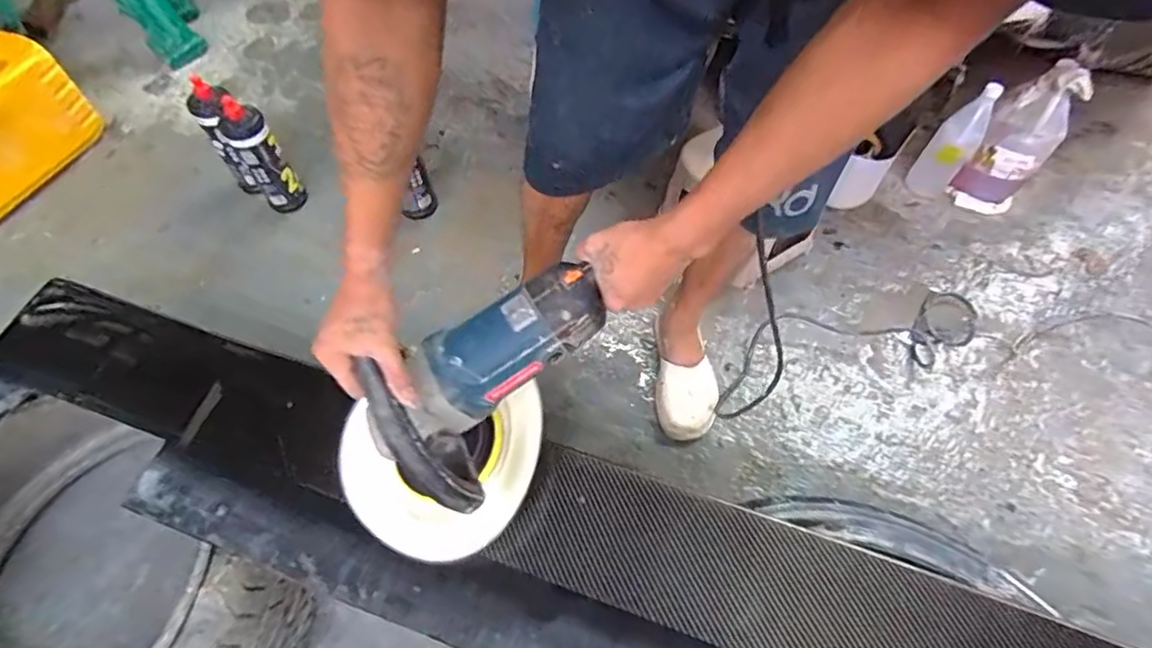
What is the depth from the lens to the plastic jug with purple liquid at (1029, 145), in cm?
117.7
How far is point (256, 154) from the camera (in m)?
1.15
